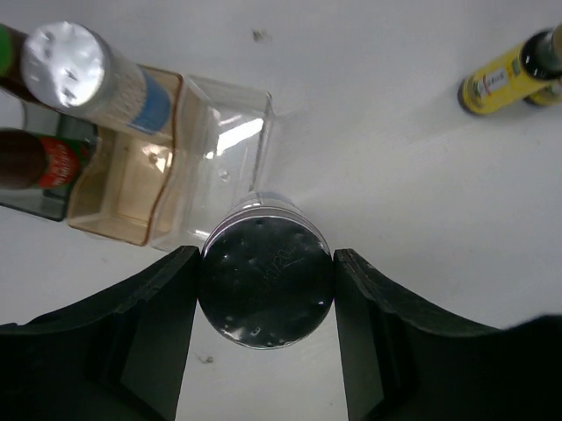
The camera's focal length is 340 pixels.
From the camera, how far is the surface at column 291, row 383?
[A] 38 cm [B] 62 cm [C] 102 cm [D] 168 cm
A
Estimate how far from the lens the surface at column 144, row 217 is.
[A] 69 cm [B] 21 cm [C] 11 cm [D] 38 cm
D
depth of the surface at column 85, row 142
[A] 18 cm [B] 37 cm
B
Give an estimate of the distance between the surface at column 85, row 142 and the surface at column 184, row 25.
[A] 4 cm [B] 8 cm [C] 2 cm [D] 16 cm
D
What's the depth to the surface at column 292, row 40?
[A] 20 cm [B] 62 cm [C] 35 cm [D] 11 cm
C
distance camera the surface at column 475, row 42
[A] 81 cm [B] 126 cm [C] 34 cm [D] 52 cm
C
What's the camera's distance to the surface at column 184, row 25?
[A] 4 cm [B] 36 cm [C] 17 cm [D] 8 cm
B
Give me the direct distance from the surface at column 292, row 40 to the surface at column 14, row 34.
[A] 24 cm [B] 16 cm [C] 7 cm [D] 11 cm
A
